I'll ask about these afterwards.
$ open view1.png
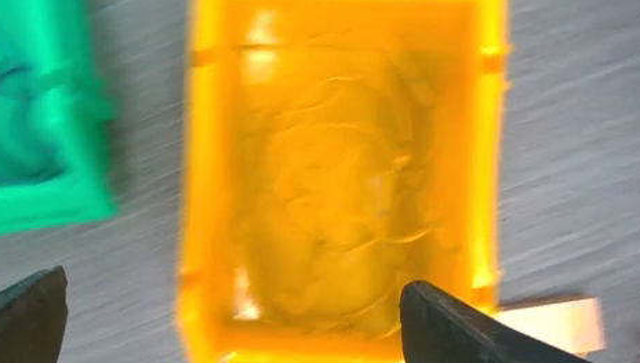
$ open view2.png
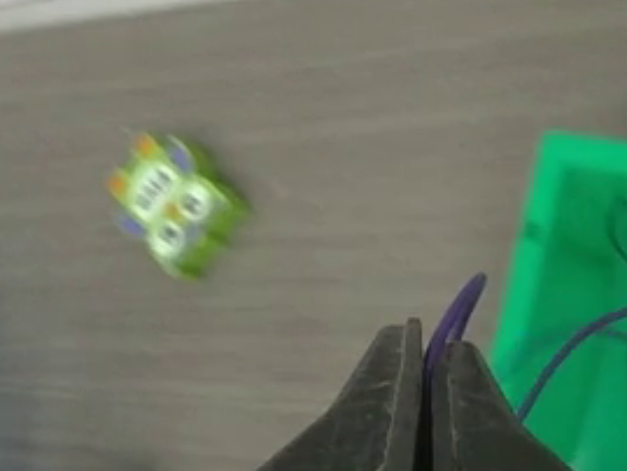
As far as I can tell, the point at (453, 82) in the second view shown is 18.1 in from the camera.
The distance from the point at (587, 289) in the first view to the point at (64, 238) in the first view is 10.7 in.
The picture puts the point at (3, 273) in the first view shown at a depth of 12.0 in.
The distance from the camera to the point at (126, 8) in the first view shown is 12.4 in.
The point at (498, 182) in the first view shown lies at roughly 12.5 in from the camera.
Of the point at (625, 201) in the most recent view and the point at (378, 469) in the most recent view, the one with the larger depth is the point at (625, 201) in the most recent view.
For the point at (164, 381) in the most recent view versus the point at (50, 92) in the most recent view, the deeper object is the point at (50, 92) in the most recent view.
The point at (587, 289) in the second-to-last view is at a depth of 12.4 in.
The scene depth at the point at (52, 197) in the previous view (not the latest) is 10.4 in.
